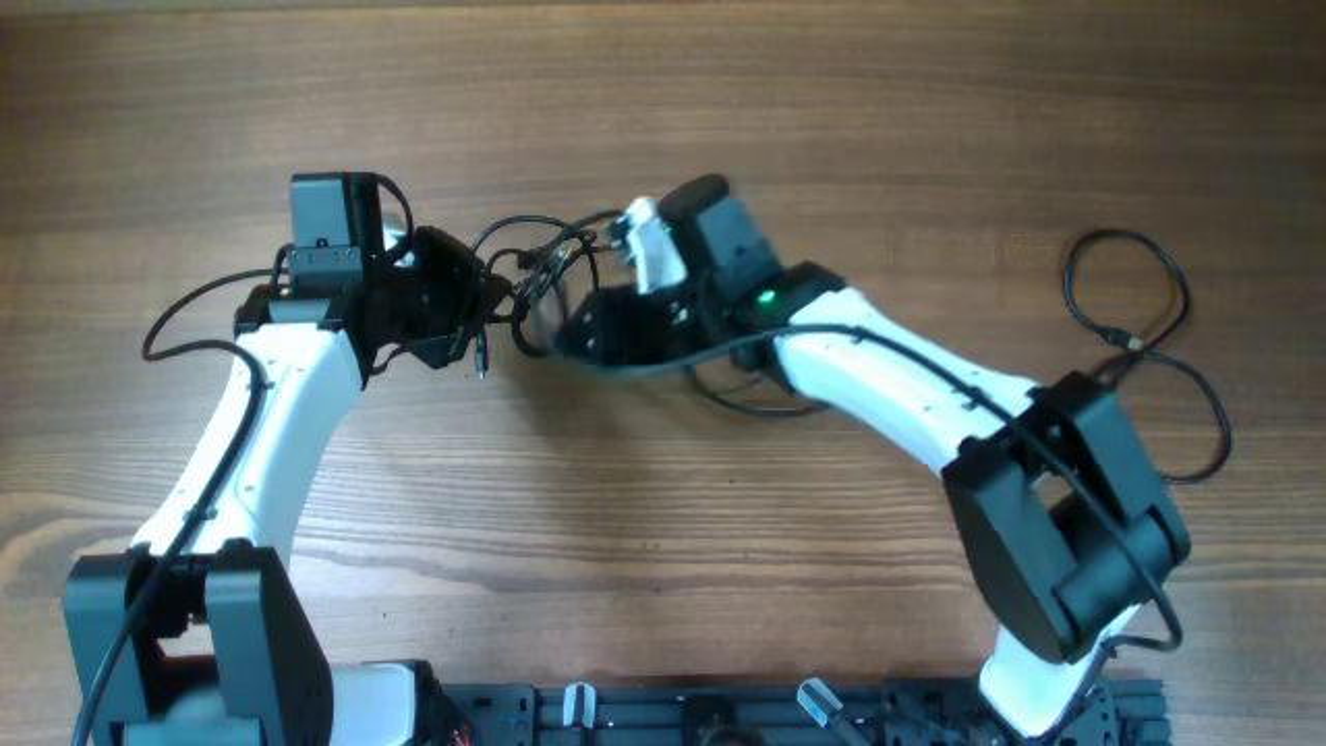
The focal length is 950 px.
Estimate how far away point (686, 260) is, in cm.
70.0
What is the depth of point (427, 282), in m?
0.725
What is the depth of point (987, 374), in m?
0.509
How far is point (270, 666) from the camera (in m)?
0.425
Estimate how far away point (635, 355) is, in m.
0.747
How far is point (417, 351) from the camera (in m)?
0.777
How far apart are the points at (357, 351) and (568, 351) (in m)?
0.238
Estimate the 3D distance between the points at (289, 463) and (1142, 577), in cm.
44.2
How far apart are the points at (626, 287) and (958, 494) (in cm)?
35.9
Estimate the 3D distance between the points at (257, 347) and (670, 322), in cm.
31.0
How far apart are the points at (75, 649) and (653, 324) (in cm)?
45.0
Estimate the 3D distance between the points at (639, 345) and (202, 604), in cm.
38.2
